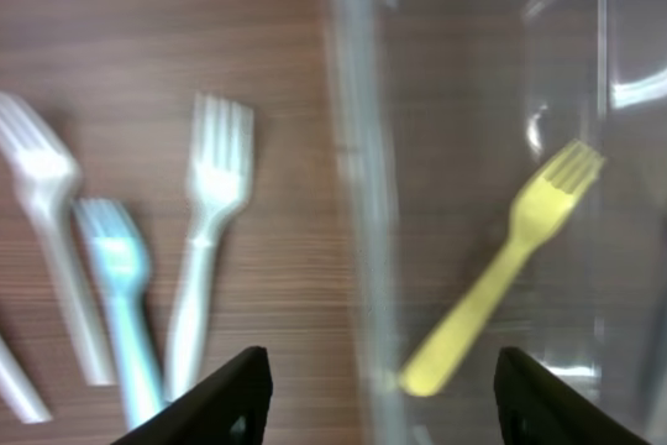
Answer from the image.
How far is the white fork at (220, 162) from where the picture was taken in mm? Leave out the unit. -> 211
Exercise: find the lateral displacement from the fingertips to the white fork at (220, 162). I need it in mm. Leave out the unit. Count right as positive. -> -87
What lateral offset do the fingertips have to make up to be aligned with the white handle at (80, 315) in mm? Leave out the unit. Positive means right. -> -176
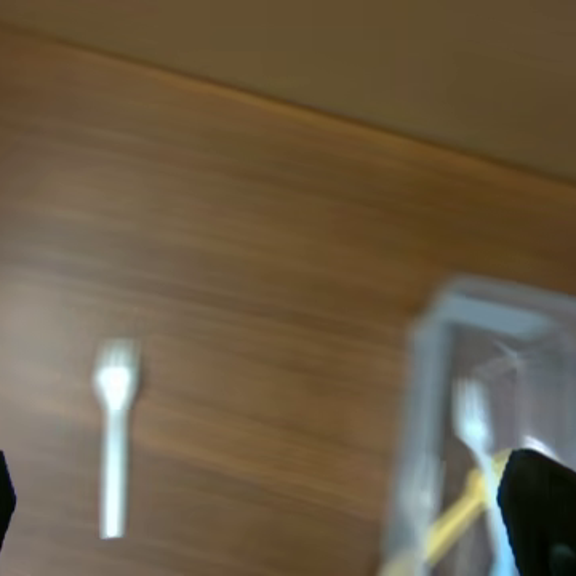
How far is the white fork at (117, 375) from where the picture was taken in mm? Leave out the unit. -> 458
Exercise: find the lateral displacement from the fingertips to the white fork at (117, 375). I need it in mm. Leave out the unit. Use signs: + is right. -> -127
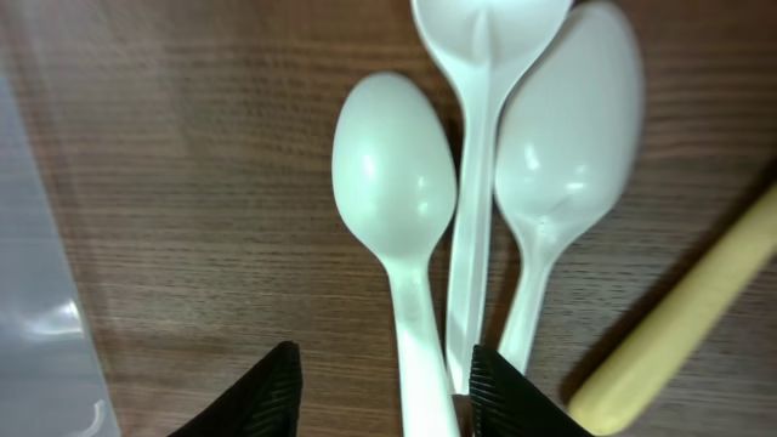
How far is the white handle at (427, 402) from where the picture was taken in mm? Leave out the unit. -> 139
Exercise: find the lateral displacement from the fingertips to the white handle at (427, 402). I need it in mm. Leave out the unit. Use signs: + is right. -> 15
